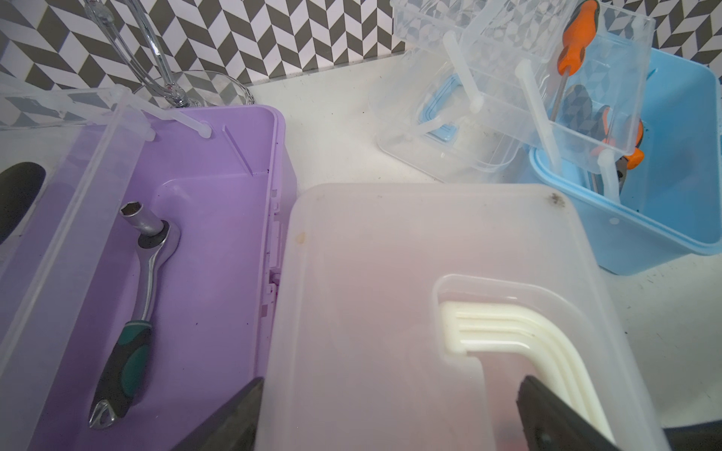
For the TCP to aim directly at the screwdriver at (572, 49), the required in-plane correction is 19.1cm to the right and 12.9cm up.
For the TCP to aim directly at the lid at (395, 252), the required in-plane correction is 1.0cm to the right and 2.6cm up.
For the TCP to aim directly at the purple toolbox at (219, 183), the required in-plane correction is 17.0cm to the left and 1.1cm up.
